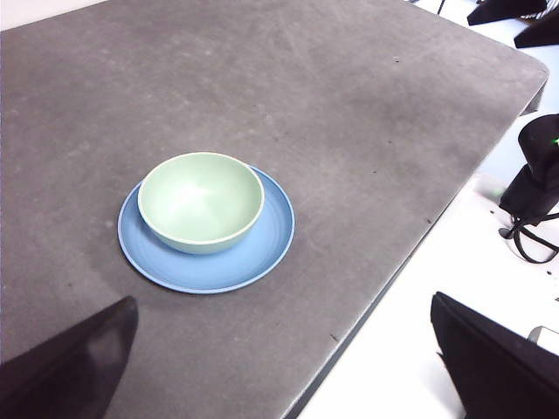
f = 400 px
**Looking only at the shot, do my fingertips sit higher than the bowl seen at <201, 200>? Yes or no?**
No

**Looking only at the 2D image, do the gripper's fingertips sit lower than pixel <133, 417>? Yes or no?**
No

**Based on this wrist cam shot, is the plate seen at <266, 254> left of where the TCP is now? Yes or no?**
Yes

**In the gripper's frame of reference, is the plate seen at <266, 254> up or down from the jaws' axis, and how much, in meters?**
0.142 m down

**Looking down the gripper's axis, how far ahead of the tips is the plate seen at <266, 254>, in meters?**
Roughly 0.313 m

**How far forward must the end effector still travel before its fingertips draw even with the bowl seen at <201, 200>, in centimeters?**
Roughly 37.2 cm

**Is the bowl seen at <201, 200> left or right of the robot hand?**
Left

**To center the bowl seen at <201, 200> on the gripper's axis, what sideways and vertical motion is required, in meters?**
0.109 m left, then 0.094 m down

